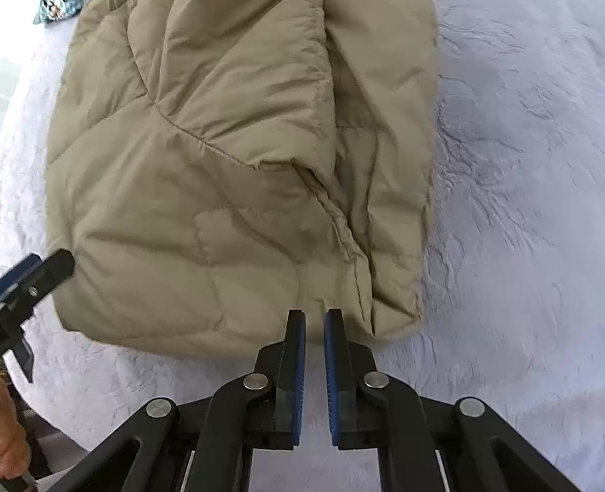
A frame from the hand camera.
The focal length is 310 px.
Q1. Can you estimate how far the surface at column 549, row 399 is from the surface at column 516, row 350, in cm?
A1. 4.7 cm or so.

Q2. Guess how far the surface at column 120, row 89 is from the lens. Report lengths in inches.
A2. About 6.0 in.

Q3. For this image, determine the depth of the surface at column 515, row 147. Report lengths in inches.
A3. Roughly 6.1 in from the viewpoint.

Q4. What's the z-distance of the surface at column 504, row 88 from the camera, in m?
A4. Around 0.152 m.

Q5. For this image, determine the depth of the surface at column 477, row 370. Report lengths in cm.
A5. 15.7 cm from the camera.

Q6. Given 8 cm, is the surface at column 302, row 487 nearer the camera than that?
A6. No

